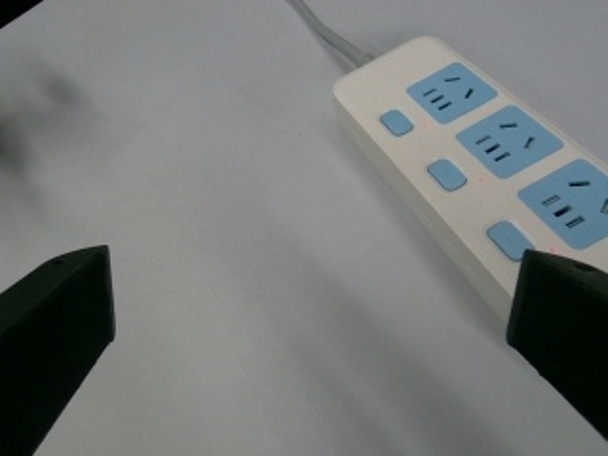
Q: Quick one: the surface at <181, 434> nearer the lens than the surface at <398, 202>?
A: yes
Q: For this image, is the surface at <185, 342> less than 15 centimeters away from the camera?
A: no
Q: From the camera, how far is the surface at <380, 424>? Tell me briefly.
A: Around 17.6 centimeters.
